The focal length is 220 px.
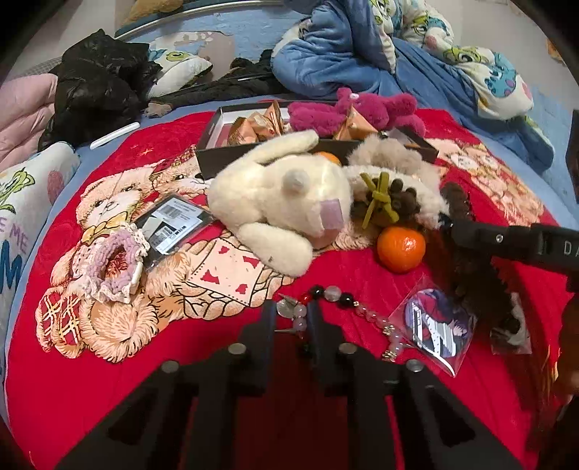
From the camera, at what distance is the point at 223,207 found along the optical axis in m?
0.152

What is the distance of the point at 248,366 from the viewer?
71mm

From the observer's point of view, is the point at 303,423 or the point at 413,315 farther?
the point at 413,315

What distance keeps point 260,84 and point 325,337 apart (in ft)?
2.670

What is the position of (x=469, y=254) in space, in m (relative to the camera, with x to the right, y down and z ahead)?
(0.127, 0.004, 0.119)

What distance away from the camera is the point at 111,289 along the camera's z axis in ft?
0.367

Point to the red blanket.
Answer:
(114,385)

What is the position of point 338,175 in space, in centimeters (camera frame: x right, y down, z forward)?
(3.1, -4.7, 13.5)

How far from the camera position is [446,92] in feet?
1.626

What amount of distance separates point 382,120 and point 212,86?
641mm

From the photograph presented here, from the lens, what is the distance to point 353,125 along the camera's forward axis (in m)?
0.211

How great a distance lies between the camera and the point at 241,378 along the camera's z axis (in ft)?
0.217

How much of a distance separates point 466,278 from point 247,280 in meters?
0.163

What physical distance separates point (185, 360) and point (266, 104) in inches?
16.24

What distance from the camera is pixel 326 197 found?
125mm

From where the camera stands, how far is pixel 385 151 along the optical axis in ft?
0.599

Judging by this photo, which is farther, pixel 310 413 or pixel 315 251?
pixel 315 251

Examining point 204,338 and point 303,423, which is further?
point 204,338
